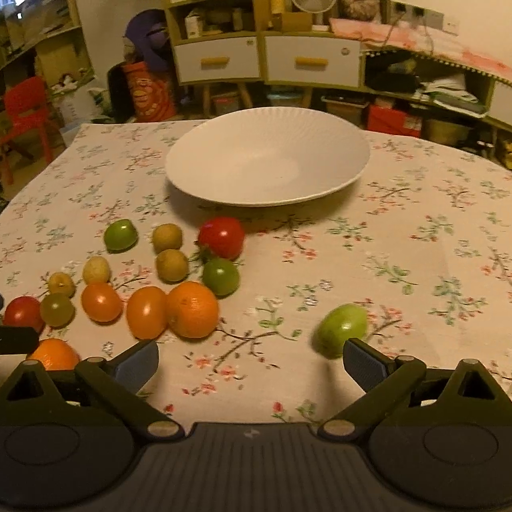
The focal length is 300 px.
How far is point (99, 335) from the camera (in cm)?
21.0
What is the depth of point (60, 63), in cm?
119.8
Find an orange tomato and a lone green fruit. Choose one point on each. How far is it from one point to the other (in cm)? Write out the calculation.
Orange tomato: at (147, 311), depth ≈ 19.4 cm
Lone green fruit: at (341, 329), depth ≈ 17.0 cm
Difference across the image ≈ 12.5 cm
Depth difference = 19.4 - 17.0 = 2.4 cm
Straight-line distance = √(difference across the image² + depth difference²) = √(12.5² + 2.4²) = 12.7 cm
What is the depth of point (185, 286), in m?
0.191
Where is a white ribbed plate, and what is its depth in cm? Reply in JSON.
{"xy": [267, 156], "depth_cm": 33.3}
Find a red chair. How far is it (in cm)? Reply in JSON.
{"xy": [27, 112], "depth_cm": 115.9}
